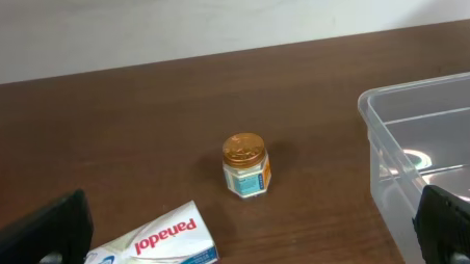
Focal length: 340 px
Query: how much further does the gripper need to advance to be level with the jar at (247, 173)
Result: approx. 17 centimetres
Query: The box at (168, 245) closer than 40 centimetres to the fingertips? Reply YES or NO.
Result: YES
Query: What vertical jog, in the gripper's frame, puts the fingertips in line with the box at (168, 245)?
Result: down 15 centimetres
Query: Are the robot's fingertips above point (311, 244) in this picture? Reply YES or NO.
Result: YES
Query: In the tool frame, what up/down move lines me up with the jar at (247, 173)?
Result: down 13 centimetres
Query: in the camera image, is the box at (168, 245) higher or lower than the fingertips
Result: lower
